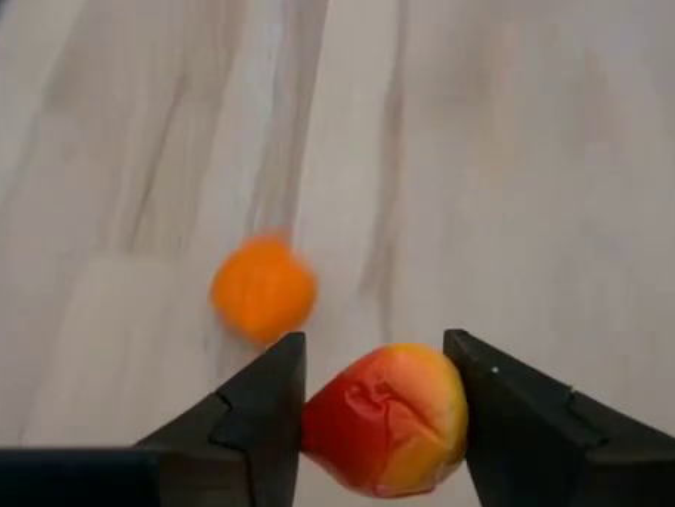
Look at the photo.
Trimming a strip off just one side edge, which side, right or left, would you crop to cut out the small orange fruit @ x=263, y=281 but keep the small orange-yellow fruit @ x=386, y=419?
Left.

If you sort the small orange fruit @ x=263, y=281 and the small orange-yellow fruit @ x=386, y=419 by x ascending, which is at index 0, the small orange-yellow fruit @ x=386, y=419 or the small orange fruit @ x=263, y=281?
The small orange fruit.

